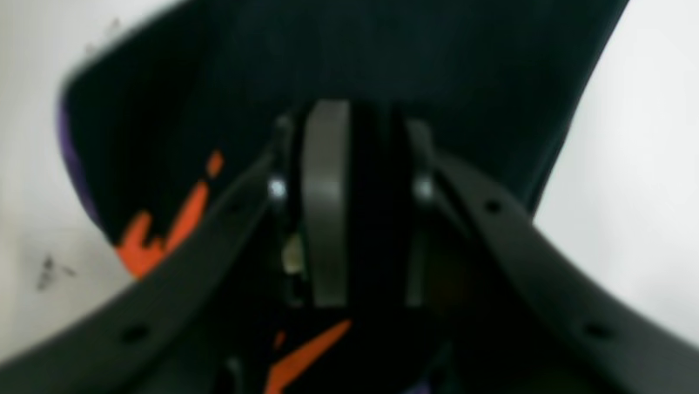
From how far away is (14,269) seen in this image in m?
0.217

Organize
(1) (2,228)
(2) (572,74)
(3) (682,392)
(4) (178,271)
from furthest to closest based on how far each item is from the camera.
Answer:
(1) (2,228) → (2) (572,74) → (4) (178,271) → (3) (682,392)

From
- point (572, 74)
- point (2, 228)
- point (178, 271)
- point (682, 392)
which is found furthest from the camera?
point (2, 228)

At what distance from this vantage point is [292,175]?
9.6cm

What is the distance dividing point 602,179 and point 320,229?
4.69 inches

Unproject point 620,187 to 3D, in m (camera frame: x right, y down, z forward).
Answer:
(0.095, -0.003, 0.163)

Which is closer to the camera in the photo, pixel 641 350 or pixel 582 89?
pixel 641 350

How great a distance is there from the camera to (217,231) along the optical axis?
3.21 inches

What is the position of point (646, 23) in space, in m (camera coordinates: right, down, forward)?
(0.114, -0.066, 0.174)

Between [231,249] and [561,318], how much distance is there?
48 millimetres

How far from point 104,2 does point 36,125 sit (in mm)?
74

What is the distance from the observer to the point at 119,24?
246 mm

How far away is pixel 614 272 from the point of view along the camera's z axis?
15.6 centimetres

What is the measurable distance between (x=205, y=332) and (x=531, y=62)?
0.146 metres

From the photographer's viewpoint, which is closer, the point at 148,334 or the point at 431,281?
the point at 148,334

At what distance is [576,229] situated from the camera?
163 mm

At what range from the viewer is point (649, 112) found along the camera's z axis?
168 mm

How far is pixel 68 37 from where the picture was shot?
253mm

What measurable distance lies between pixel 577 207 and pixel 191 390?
144 mm

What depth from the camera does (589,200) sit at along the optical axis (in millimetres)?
164

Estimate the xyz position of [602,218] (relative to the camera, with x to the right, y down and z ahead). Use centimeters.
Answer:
(8.7, 0.7, 16.2)

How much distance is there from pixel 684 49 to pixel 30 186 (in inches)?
11.25

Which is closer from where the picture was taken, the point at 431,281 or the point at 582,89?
the point at 431,281
